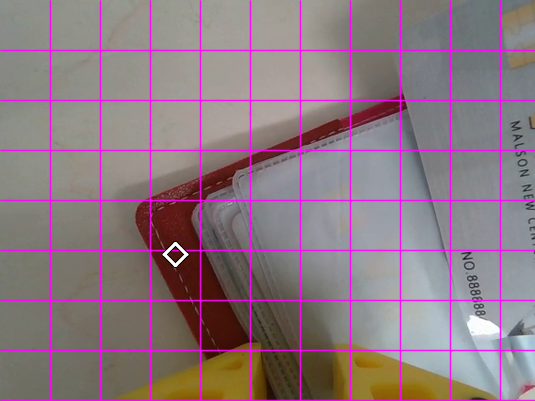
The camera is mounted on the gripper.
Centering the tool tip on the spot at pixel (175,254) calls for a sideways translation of 3.0cm left.
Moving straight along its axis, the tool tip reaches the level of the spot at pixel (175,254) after 0.8cm.
